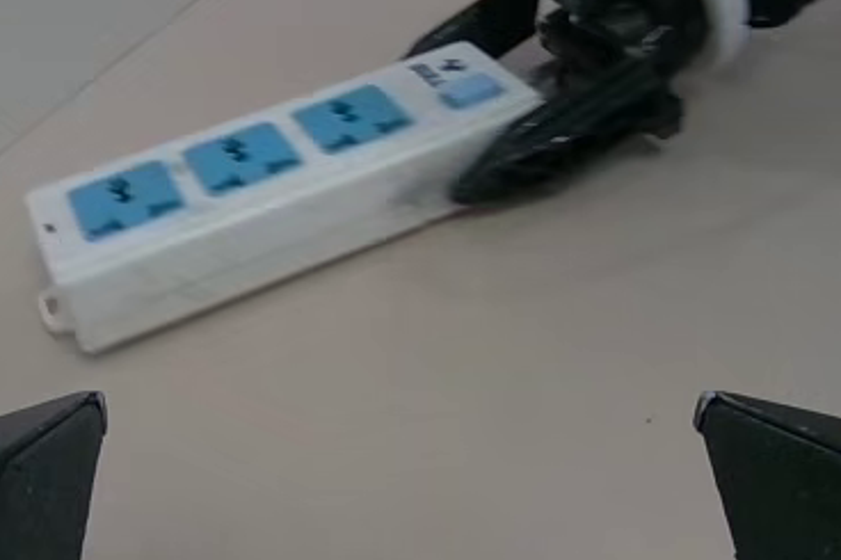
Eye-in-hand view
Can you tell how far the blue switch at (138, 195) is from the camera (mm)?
I'd estimate 301 mm.
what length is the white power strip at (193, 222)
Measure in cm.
close to 16.7 cm
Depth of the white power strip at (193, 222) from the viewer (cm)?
Estimated at 28.7 cm.
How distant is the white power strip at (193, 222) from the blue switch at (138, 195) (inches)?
The distance is about 1.1 in.
